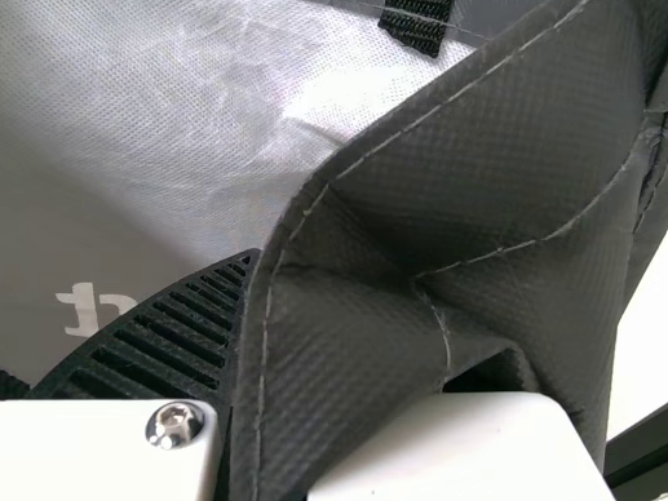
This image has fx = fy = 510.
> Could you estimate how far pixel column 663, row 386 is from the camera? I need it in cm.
Around 30.5 cm.
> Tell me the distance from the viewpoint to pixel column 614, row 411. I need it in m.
Around 0.342 m.
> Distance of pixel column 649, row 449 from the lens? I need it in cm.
Around 32.9 cm.
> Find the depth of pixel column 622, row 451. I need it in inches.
Around 13.7 in.
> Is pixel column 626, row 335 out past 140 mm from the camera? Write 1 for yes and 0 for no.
1
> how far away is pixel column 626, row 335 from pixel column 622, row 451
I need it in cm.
Around 9.3 cm.
